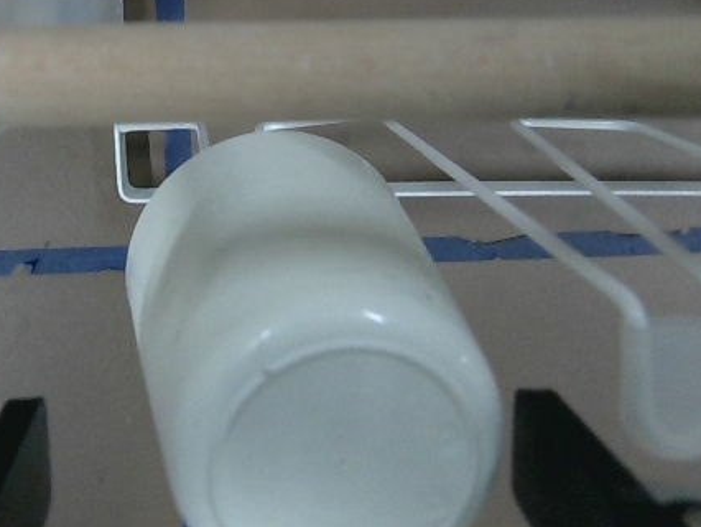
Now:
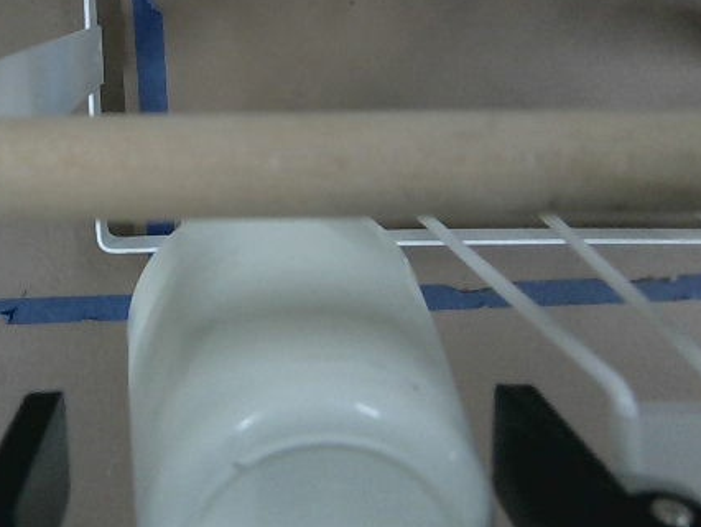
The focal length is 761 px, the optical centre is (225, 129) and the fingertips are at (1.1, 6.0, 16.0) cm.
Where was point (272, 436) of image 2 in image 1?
[297, 343]
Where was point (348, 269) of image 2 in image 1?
[353, 195]
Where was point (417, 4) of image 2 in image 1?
out of view
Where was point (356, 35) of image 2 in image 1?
out of view
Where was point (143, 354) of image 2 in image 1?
[155, 285]
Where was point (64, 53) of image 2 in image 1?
[89, 0]
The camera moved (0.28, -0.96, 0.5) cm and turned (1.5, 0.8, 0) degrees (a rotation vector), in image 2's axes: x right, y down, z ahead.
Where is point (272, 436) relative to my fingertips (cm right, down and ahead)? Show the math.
Match in image 1: (297, 343)
Lens distortion: small
Corrected for the turn = (297, 343) rotated by (-1.5, -0.8, 0) degrees = (287, 364)
Disparity in y = 364 - 436 = -72 px
Pixels from centre = 364 - 129 = 235 px
Depth = (focal length * move down - pixels from centre * move ahead) / disparity = (761 * (-0.96) - 235 * 0.5) / (-72) = (-730.56 - 117.5) / (-72) = -848.06 / (-72) = 11.8 cm
Right of the camera = (x - centre x) * depth / focal length = (272 - 225) * 11.8 / 761 = 0.7 cm
Down from the camera = (y - centre y) * depth / focal length = (436 - 129) * 11.8 / 761 = 4.8 cm
Offset = (right, down, depth) - fingertips = (0.7, 4.8, 11.8) - (1.1, 6.0, 16.0) = (-0.4, -1.2, -4.2) cm
If I closed now, would that point be between the fingertips? maybe
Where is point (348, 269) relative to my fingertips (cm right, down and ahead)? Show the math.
Match in image 1: (353, 195)
Lens distortion: small
Corrected for the turn = (353, 195) rotated by (-1.5, -0.8, 0) degrees = (342, 215)
Disparity in y = 215 - 269 = -54 px
Pixels from centre = 215 - 129 = 86 px
Depth = (focal length * move down - pixels from centre * move ahead) / disparity = (761 * (-0.96) - 86 * 0.5) / (-54) = (-730.56 - 43) / (-54) = -773.56 / (-54) = 14.3 cm
Right of the camera = (x - centre x) * depth / focal length = (348 - 225) * 14.3 / 761 = 2.3 cm
Down from the camera = (y - centre y) * depth / focal length = (269 - 129) * 14.3 / 761 = 2.6 cm
Offset = (right, down, depth) - fingertips = (2.3, 2.6, 14.3) - (1.1, 6.0, 16.0) = (1.2, -3.4, -1.7) cm
If I closed now, would that point be between the fingertips? no
